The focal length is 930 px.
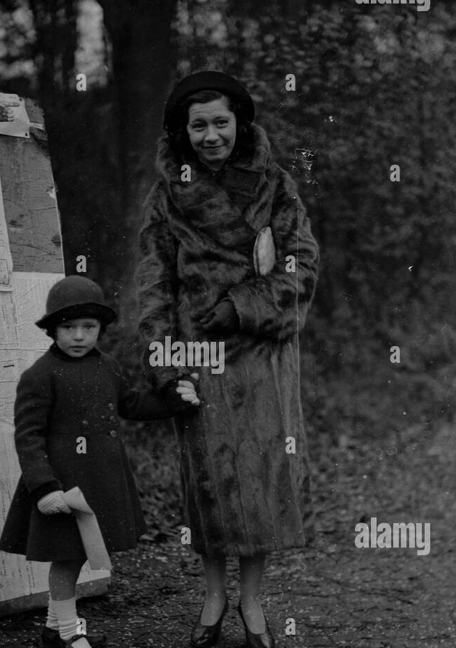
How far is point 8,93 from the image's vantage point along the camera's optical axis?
148 inches

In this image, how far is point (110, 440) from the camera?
3.06 m

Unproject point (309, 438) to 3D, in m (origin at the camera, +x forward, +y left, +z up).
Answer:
(5.08, -0.45, -0.62)

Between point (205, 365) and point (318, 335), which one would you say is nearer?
point (205, 365)

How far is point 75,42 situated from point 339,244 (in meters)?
1.66

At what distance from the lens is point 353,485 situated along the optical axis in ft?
16.2

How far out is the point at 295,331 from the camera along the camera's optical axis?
10.5 feet

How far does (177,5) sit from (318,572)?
8.23 ft

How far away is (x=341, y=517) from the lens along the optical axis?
4.69 m

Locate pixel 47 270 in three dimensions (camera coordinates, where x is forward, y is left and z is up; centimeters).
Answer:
(377, 73, 21)

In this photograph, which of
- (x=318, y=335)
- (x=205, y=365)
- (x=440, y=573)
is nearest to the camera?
(x=205, y=365)

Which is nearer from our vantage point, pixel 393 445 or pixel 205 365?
pixel 205 365

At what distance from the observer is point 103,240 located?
422 cm

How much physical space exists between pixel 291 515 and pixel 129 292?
4.86 feet

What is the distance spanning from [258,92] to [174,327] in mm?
1666

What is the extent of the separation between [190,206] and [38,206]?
925 mm

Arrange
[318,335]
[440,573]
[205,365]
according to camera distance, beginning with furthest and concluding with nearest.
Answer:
[318,335], [440,573], [205,365]

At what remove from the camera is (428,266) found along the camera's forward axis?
199 inches

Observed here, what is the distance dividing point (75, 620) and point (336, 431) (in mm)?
2358

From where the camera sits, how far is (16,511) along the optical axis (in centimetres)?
311

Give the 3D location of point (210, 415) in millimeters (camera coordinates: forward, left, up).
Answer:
(3110, 57, -305)

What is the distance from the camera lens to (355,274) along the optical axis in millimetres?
5001

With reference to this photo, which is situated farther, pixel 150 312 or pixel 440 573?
pixel 440 573
